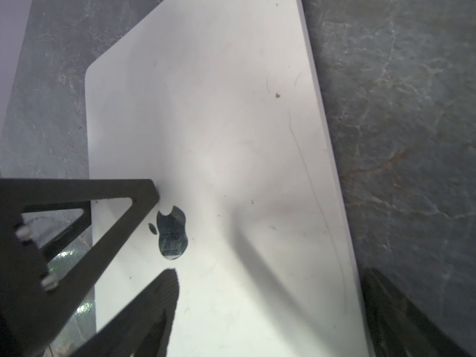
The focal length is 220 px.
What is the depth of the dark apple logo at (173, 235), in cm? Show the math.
Actual span ≈ 2.8 cm
Edge pixels: (163, 214), (182, 254)
Apparent span = √((182 - 163)² + (254 - 214)²) = 44 px
Depth = focal length × actual span / apparent span = 220 × 2.8 / 44 = 14.0 cm
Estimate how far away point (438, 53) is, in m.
0.088
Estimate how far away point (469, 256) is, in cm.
8.1
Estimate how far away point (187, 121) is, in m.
0.140
